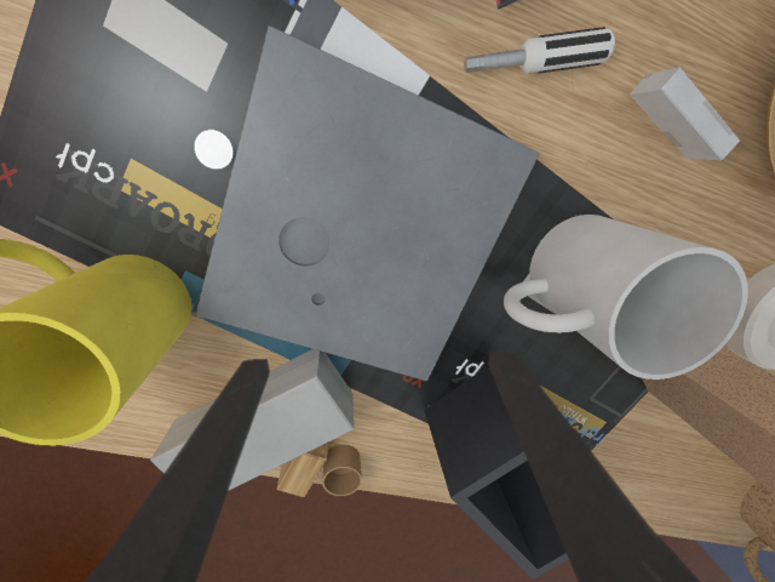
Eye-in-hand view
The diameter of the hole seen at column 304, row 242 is 3.1 cm.
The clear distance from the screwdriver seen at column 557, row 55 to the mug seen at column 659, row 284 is 9.2 cm.
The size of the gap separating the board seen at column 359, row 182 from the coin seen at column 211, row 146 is 0.5 cm.
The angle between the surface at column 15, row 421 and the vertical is 0 deg.
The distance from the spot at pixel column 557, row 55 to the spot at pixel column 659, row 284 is 15.9 cm.
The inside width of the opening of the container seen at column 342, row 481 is 2.9 cm.
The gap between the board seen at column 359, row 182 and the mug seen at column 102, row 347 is 0.8 cm.
